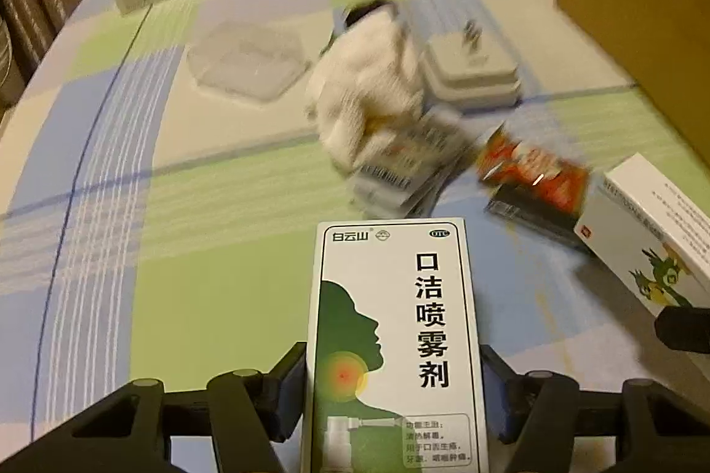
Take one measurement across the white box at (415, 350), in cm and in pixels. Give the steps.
Physical span ≈ 5.1 cm
Edges: (307, 348), (478, 352)
Span in pixels = sqrt((478 - 307)^2 + (352 - 348)^2) = 171 px
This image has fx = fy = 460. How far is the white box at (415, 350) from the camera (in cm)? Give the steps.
Distance from the camera = focal length * physical span / span in pixels = 460 * 5.1 / 171 = 13.7 cm
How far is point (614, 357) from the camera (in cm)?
20.6
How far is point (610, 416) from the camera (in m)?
0.087
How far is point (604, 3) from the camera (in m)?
0.322
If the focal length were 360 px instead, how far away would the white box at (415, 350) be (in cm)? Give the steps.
Distance from the camera = focal length * physical span / span in pixels = 360 * 5.1 / 171 = 10.7 cm
